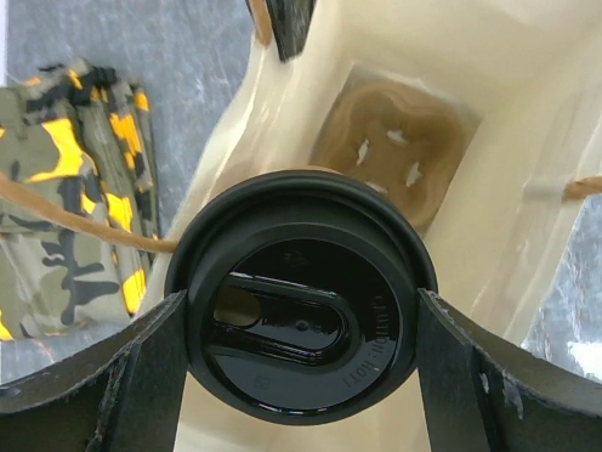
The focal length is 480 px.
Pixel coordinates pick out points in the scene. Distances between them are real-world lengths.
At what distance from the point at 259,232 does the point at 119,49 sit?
509 millimetres

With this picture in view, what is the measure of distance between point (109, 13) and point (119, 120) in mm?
143

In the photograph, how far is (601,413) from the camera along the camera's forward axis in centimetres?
5.6

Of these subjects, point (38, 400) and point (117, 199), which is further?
point (117, 199)

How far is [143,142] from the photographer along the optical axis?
0.518 metres

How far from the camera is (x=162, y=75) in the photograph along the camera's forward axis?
53.0 centimetres

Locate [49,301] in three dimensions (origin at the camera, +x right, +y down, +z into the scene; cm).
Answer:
(-28.1, 8.5, 53.0)

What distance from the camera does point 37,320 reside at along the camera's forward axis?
54.1cm

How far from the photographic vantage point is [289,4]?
0.488 ft

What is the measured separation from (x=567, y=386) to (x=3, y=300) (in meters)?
0.629

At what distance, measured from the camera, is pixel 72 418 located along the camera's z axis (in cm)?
6.7

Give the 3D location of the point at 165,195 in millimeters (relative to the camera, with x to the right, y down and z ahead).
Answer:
(-147, -33, 523)

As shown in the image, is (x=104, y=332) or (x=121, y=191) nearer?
(x=121, y=191)

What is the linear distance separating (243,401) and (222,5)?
0.461 meters

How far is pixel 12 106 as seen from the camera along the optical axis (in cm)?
54.4

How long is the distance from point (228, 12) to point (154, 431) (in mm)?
481

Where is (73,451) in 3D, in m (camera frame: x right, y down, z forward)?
(-0.033, 0.033, 0.068)

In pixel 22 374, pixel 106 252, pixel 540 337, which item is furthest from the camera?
pixel 22 374

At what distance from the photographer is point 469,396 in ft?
0.302

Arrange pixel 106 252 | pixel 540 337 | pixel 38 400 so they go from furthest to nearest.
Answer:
pixel 106 252 > pixel 540 337 > pixel 38 400

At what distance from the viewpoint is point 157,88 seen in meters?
0.532

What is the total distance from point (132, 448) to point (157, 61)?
0.514 meters
